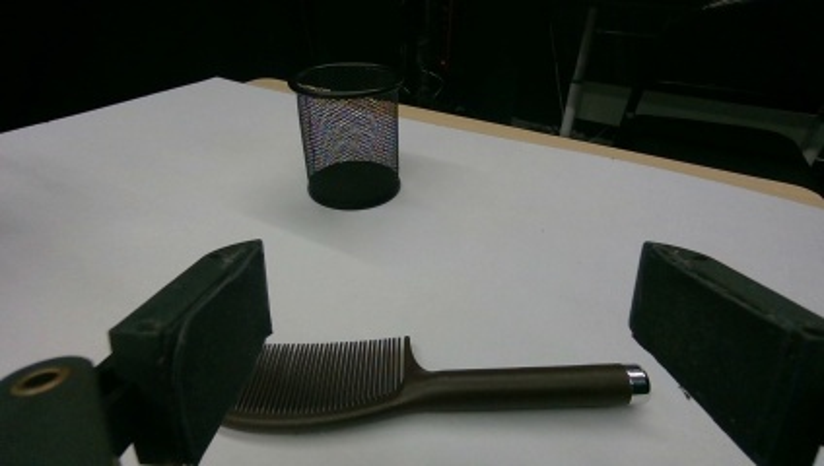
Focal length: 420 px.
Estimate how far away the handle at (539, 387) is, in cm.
19.4
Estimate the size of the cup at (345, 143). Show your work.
Physical size ≈ 12.7 cm
Edge pixels: (345, 63), (345, 208)
Apparent size = 208 - 63 = 145 px
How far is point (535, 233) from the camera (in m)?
0.324
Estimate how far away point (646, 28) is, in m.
1.566
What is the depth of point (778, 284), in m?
0.279
